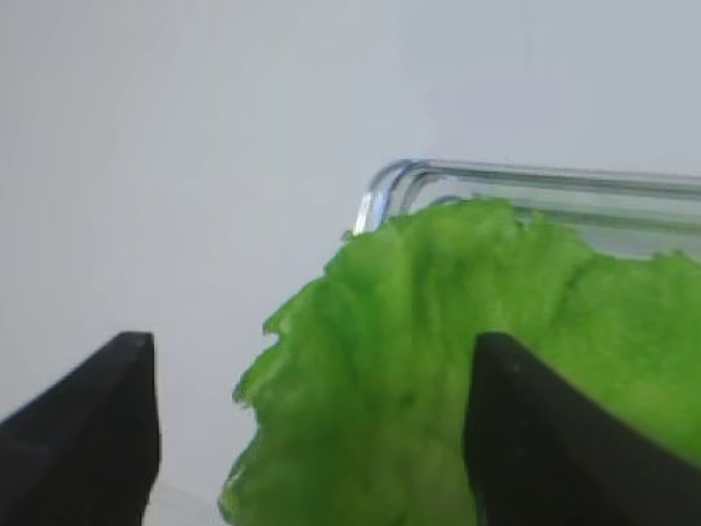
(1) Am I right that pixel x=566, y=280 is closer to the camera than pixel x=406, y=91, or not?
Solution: Yes
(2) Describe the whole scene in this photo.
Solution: A bright green, ruffled item that looks like lettuce fills much of the lower right, lying over a clear container with a rounded corner. Two dark, blurry gripper fingers reach in from the bottom edge, and the background is a plain pale surface.
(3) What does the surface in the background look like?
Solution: It is a plain, pale whitish-grey surface.
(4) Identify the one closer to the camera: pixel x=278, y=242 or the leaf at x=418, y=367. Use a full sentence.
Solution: Of pixel x=278, y=242 and the leaf at x=418, y=367, nearest the camera position is the leaf at x=418, y=367.
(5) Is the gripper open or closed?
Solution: The gripper is open, with a wide gap between its two dark fingers.
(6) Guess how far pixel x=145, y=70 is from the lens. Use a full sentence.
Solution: From the lens, pixel x=145, y=70 is about 396 millimeters away.
